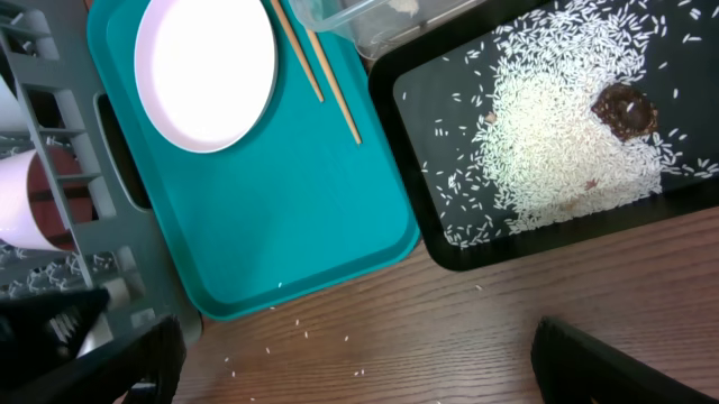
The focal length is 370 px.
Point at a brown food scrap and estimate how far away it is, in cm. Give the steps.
Pixel: (625, 110)
Edges: (604, 90), (647, 133)
Apparent size = √((647 − 604)² + (133 − 90)²) = 61 px
Actual size ≈ 4.4 cm
Depth = focal length × actual size ÷ apparent size = 370 × 4.4 ÷ 61 = 26.7 cm
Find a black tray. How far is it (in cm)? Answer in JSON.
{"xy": [690, 195], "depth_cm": 25.6}
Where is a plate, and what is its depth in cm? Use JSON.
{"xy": [206, 49], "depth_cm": 39.4}
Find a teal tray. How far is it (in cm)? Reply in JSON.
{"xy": [283, 211], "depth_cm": 38.9}
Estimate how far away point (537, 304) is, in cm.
31.2
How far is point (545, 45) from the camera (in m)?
0.282
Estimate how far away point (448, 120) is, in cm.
31.6
